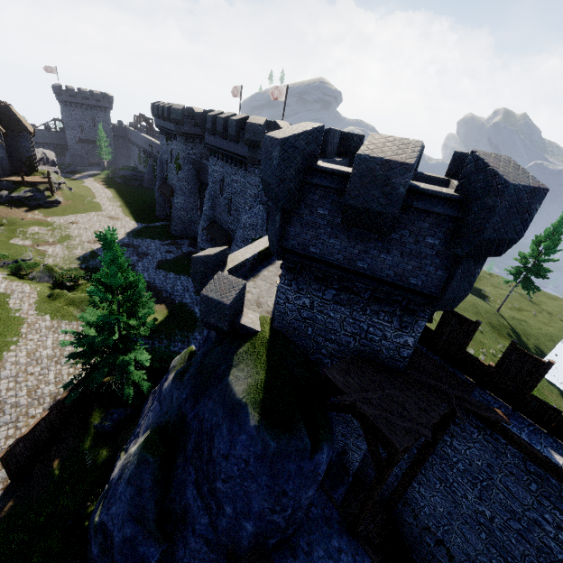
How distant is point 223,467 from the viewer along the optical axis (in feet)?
31.1

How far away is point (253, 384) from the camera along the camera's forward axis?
970cm

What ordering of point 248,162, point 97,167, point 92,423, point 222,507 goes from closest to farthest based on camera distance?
point 222,507
point 92,423
point 248,162
point 97,167

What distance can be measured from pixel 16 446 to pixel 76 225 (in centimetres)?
3554

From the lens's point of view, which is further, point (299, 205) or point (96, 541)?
point (96, 541)

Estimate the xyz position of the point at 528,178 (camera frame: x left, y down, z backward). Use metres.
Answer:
(-5.48, -2.30, -6.35)

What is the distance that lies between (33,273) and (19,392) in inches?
529

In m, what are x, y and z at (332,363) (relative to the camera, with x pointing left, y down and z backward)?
(-1.91, 3.04, -10.79)

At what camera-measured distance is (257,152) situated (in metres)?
23.9

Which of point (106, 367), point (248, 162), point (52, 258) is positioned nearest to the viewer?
point (106, 367)

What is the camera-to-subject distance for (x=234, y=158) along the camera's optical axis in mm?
26726

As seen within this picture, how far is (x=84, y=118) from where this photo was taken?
70.7m

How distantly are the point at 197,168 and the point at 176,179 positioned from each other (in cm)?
359

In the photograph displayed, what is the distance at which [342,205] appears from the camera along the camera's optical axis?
7.98 meters

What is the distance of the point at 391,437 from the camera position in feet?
24.6

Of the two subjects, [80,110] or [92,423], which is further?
[80,110]

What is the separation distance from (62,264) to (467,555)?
38.1 m

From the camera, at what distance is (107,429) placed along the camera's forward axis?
1702cm

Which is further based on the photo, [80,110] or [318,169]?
[80,110]

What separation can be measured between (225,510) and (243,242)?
21.8 meters

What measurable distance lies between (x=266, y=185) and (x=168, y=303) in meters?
23.4

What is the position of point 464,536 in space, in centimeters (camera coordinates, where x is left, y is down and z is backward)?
(-643, 895, -1020)

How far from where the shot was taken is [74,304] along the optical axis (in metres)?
22.6
